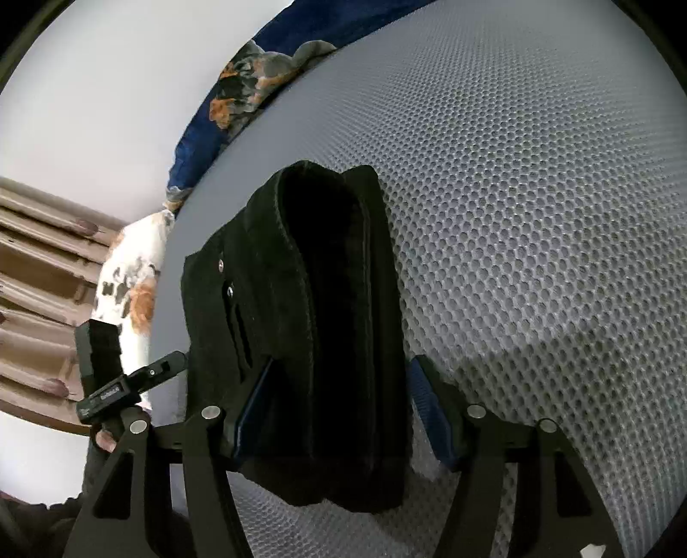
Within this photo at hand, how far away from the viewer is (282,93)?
1.187 feet

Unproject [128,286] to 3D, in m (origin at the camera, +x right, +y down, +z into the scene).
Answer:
(-0.662, -0.019, 0.619)

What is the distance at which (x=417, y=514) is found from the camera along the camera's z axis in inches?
3.47

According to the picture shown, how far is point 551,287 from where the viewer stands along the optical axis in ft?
0.27

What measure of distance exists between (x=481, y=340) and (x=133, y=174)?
3.335 ft

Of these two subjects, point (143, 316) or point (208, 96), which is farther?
point (143, 316)

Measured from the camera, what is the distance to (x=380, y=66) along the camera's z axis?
203 mm

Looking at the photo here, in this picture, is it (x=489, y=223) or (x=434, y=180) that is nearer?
(x=489, y=223)

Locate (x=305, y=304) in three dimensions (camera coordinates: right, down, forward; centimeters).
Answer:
(-1.5, 0.5, 10.8)

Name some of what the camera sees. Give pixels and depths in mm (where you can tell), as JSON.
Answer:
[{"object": "folded pants", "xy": [326, 322]}, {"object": "white patterned cloth", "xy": [128, 274], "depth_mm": 631}]

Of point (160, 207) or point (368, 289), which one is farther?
point (160, 207)

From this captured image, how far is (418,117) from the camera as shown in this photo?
15.3 centimetres

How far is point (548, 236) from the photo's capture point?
8.8 cm

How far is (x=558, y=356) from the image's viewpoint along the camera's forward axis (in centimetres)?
7.6

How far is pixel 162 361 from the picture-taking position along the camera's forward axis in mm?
211

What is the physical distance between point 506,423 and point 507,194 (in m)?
0.10

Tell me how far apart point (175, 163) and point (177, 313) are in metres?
0.41

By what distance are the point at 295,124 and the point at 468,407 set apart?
33.9cm
